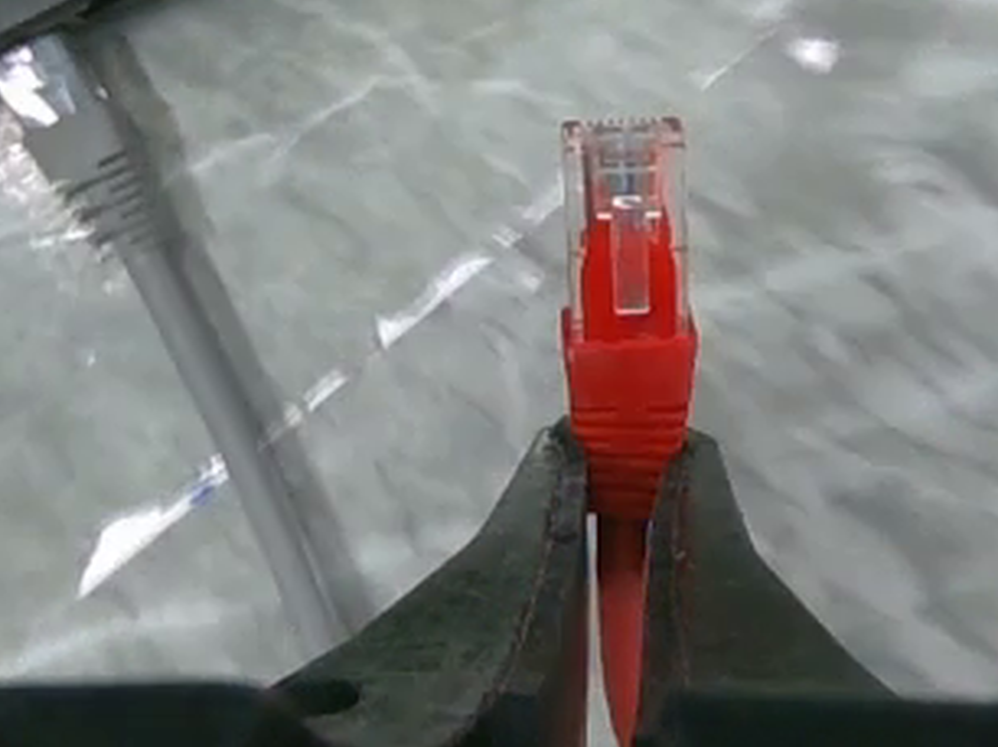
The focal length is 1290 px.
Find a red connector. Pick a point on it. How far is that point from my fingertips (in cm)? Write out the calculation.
Where the fingertips would meet: at (627, 463), depth ~ 14.9 cm
Red connector: at (631, 344), depth ~ 12.7 cm
Ahead = object depth - fingertip depth = 12.7 - 14.9 = -2.2 cm
Right of the fingertips ~ 0.1 cm
Down from the fingertips ~ -1.4 cm
Total distance = sqrt(ahead**2 + right**2 + down**2) = sqrt((-2.2)**2 + 0.1**2 + (-1.4)**2) = 2.6 cm
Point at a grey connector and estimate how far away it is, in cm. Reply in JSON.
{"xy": [86, 145], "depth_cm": 18.5}
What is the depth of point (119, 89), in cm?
20.0
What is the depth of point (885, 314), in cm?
22.5
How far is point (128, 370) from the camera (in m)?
0.206
